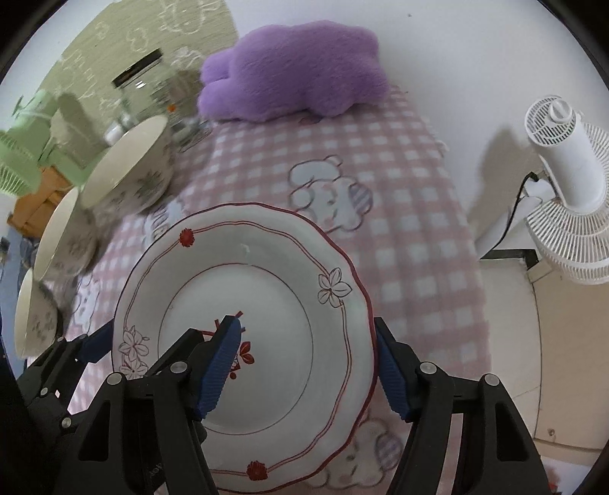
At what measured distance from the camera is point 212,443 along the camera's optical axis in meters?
0.107

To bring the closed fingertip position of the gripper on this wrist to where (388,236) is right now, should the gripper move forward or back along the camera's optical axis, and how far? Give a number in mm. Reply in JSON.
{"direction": "forward", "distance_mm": 26}

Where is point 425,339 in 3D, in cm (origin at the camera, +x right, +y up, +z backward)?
(7.5, -4.8, -12.4)

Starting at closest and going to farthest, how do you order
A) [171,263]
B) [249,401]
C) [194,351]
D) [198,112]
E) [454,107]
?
[194,351] < [249,401] < [171,263] < [198,112] < [454,107]

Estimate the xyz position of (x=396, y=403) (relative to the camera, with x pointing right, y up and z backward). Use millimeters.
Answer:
(35, -54, -72)

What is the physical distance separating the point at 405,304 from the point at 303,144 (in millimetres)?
170

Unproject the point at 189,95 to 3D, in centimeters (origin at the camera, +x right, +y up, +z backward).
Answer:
(-14.6, 21.3, -22.1)

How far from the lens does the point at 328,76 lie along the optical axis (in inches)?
7.10

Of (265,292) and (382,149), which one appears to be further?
(382,149)

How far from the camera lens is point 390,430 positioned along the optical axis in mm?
106

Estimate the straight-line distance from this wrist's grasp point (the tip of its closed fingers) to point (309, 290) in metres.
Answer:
0.020

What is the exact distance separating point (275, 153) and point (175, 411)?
21.8 cm

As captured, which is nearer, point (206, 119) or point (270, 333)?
point (270, 333)

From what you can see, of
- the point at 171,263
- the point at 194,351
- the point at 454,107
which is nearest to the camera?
the point at 194,351

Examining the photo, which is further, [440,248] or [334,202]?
[334,202]

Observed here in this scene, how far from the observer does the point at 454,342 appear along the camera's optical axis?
0.388 feet

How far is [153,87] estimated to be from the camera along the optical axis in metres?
0.175

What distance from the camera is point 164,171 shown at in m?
0.181

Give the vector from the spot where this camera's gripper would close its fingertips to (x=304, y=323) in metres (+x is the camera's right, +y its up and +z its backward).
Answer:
(0.000, 0.000, -0.005)

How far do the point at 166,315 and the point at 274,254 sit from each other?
0.096 m

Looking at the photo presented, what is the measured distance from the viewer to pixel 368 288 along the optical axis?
0.144 m

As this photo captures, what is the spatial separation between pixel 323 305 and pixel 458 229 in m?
0.118

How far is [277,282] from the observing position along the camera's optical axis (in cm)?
14.6

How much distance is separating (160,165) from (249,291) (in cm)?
14.3

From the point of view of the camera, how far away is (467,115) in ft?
0.893

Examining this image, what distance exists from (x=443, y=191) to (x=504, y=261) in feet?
3.359

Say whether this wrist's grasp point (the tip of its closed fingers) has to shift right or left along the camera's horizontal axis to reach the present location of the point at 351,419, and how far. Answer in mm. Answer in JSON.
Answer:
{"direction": "right", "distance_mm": 21}
